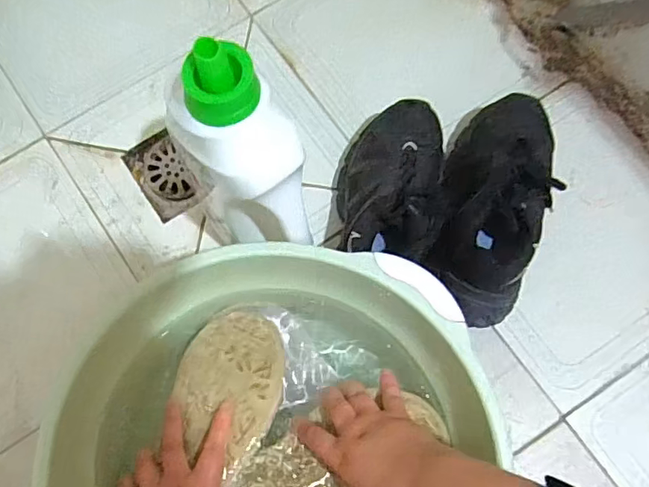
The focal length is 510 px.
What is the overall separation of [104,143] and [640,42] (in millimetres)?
621

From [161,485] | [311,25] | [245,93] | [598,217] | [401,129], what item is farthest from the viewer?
[311,25]

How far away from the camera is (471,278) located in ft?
1.73

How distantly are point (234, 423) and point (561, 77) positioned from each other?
57.1 cm

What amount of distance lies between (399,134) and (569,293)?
260mm

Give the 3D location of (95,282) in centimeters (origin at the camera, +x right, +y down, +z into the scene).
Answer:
(-26.4, 4.6, 56.3)

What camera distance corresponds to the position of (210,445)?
1.410ft

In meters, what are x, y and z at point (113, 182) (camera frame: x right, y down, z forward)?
(-0.255, -0.071, 0.605)

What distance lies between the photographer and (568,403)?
0.56 metres

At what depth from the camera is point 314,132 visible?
65.1 centimetres

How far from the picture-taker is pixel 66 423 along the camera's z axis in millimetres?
378

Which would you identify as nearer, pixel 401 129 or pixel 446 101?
pixel 401 129

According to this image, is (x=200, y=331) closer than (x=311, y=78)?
Yes

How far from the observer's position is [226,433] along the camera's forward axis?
0.44 meters

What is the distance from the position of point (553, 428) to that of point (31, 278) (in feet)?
1.97

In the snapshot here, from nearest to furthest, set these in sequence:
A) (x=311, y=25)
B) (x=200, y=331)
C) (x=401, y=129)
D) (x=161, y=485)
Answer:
(x=161, y=485)
(x=200, y=331)
(x=401, y=129)
(x=311, y=25)

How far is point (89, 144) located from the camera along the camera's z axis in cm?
61.7

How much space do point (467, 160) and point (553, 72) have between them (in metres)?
0.20

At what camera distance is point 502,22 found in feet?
2.33

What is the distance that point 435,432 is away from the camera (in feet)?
1.49

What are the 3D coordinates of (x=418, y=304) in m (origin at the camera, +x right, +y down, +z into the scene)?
(0.076, 0.053, 0.433)

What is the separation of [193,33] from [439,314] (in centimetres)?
48.7

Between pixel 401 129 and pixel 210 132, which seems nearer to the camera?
pixel 210 132
